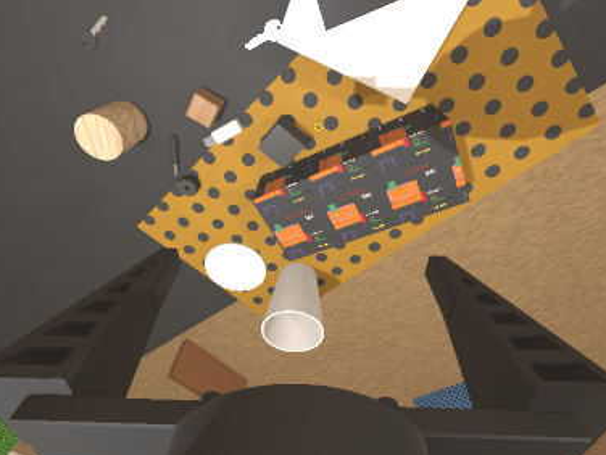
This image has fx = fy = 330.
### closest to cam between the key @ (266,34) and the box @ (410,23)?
the box

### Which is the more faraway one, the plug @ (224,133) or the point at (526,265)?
the point at (526,265)

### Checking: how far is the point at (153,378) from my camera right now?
7.9ft

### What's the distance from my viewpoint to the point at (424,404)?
7.4ft

